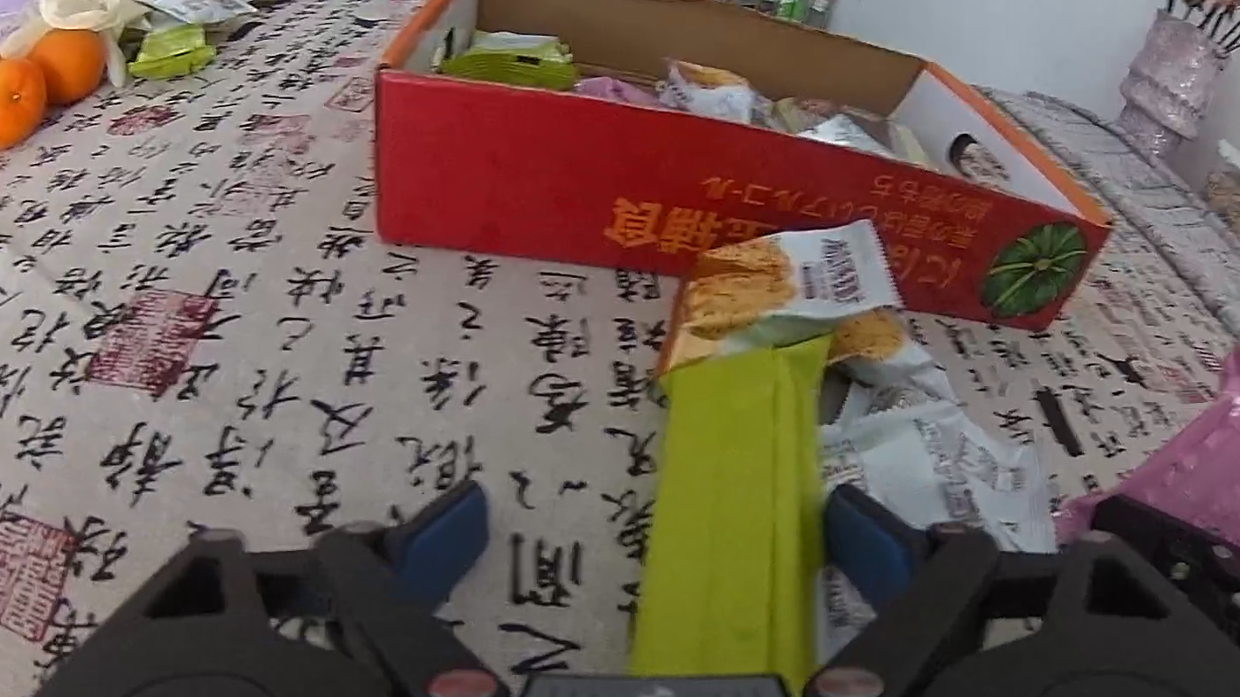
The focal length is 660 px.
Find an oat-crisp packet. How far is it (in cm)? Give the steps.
Location: (786, 289)
Endpoints: (676, 304), (896, 287)
Size in the image = √((896 - 676)² + (304 - 287)²) = 221 px
Physical size ≈ 7.2 cm
Distance from the camera = focal length · physical size / size in the image = 660 · 7.2 / 221 = 21.5 cm
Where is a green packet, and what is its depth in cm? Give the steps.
Location: (736, 532)
Endpoints: (657, 496), (820, 515)
Size in the image = √((820 - 657)² + (515 - 496)²) = 164 px
Physical size ≈ 3.7 cm
Distance from the camera = focal length · physical size / size in the image = 660 · 3.7 / 164 = 14.9 cm
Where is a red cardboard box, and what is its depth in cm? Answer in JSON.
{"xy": [490, 168], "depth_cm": 21.7}
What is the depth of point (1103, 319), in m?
0.34
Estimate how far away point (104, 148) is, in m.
0.24
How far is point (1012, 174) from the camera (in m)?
0.33
